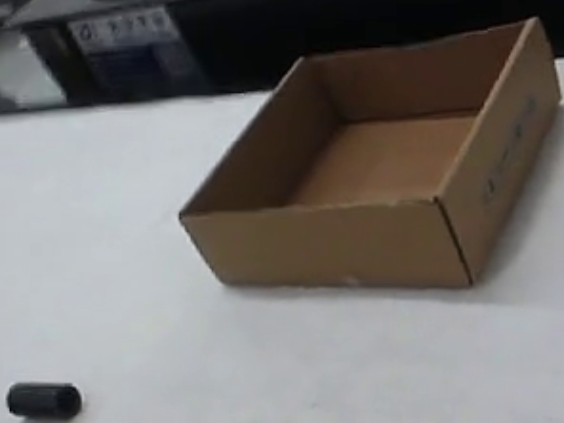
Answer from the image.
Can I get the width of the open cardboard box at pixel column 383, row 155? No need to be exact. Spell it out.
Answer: seven inches
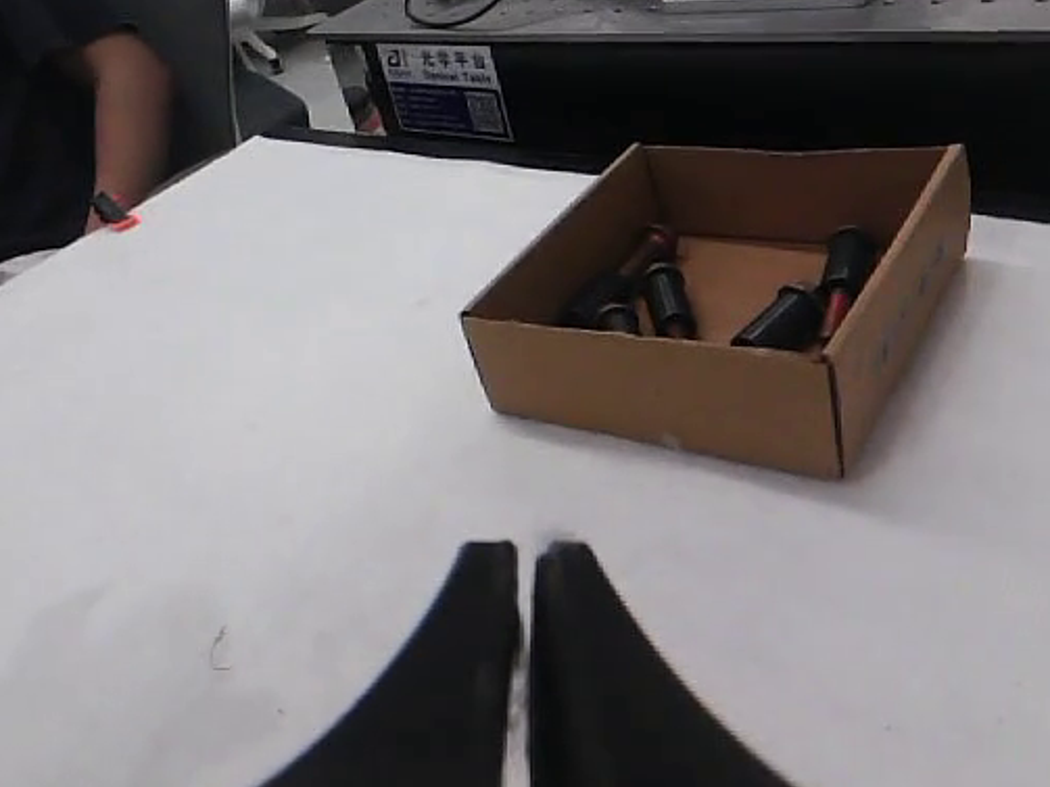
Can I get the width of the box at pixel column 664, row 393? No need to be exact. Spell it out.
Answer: seven inches
